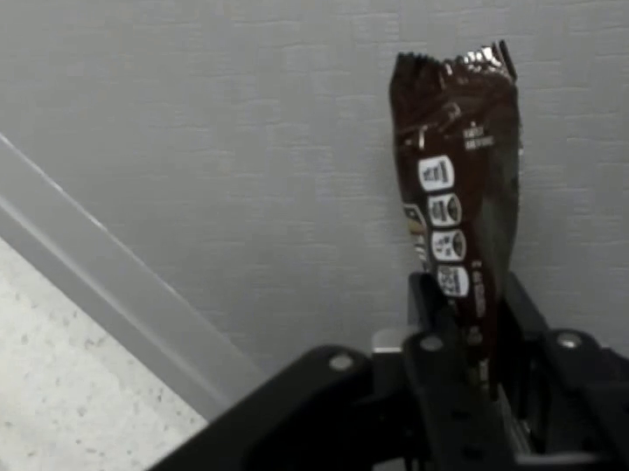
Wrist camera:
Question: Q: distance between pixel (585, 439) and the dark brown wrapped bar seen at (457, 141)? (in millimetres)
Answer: Around 65 millimetres, point to point.

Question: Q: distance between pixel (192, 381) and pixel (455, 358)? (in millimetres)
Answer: Around 127 millimetres, point to point.

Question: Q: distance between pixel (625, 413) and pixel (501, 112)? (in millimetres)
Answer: Around 67 millimetres, point to point.

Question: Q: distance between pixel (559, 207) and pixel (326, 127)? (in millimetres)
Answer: Around 80 millimetres, point to point.

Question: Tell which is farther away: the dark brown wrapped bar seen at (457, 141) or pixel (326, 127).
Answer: I think pixel (326, 127).

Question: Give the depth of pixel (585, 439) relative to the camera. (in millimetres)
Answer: Approximately 99 millimetres.

